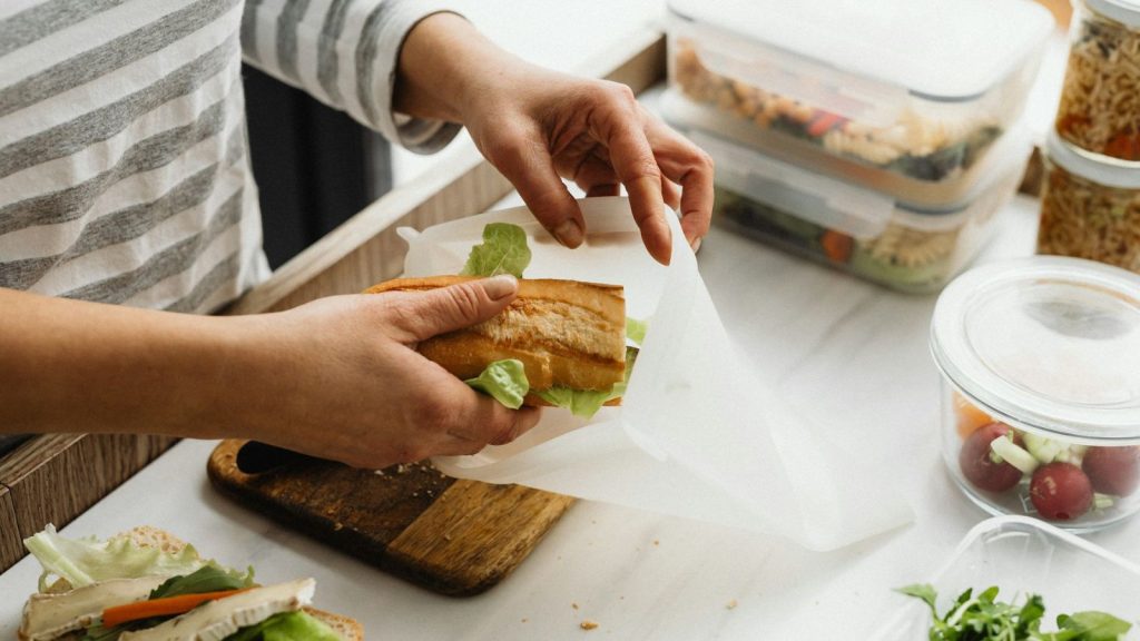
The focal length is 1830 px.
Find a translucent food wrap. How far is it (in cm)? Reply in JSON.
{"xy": [671, 403], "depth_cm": 94.1}
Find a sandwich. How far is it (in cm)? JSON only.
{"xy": [536, 333], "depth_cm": 98.2}
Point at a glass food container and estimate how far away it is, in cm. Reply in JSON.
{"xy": [857, 216], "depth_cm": 120.1}
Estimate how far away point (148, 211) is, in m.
1.056
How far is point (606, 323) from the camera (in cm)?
98.8
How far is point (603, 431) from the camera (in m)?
0.981
